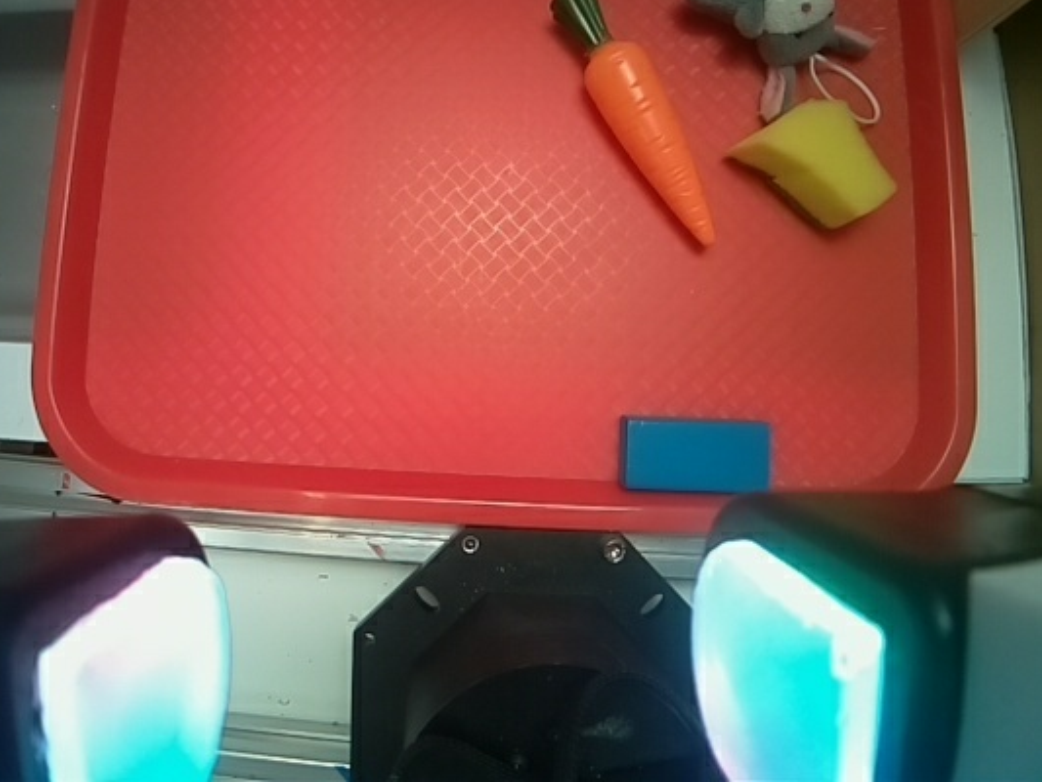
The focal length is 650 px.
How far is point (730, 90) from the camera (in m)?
0.293
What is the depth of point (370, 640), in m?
0.268
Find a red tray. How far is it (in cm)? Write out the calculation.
Position in the image: (352, 233)
Endpoints: (54, 174), (966, 213)
Size in the image = √((966 − 54)² + (213 − 174)²) = 913 px
Real size ≈ 41.3 cm
Depth = focal length × real size / size in the image = 650 × 41.3 / 913 = 29.4 cm
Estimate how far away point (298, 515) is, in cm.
28.4
